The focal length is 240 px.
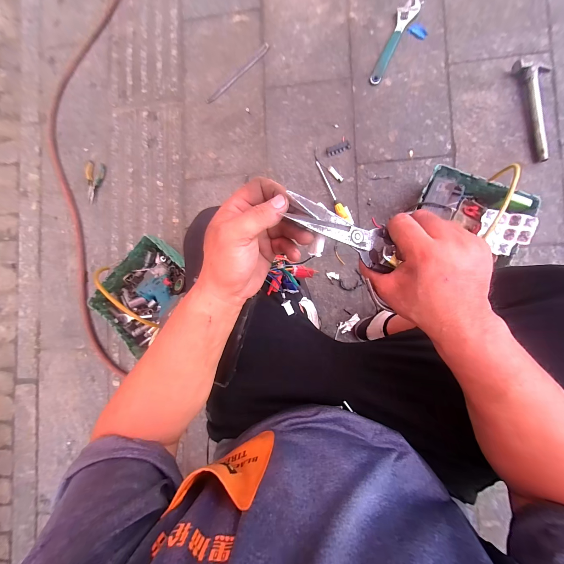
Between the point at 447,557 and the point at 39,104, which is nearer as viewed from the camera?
the point at 447,557

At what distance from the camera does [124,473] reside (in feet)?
0.796

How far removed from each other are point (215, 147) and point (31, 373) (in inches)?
44.35

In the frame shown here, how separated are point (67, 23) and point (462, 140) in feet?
5.353

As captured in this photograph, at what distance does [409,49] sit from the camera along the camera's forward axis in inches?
31.48

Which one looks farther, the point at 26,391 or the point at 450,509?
the point at 26,391

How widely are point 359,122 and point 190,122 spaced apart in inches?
24.00

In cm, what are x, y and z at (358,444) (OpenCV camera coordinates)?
(9.9, 21.0, 30.9)

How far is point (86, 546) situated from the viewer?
18.4 centimetres

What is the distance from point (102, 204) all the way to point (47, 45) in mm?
775

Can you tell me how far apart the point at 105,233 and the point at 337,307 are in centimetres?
90.2

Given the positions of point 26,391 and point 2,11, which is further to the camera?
point 2,11

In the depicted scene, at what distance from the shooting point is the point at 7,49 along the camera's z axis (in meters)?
1.043

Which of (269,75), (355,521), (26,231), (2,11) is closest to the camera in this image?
(355,521)

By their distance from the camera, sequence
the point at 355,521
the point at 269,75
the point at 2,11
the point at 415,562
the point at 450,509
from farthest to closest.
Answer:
the point at 2,11 > the point at 269,75 > the point at 450,509 > the point at 355,521 > the point at 415,562

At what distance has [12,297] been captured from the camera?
0.960 meters

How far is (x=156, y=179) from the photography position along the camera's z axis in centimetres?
88.7

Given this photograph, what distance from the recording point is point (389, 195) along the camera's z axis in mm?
787

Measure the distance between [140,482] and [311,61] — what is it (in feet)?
3.845

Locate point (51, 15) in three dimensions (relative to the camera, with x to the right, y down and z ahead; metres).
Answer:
(-0.985, -1.140, 1.022)

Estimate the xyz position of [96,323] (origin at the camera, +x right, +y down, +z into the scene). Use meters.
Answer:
(-0.693, 0.154, 0.893)

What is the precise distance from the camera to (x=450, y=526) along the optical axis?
0.228 meters

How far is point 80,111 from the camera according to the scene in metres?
0.968
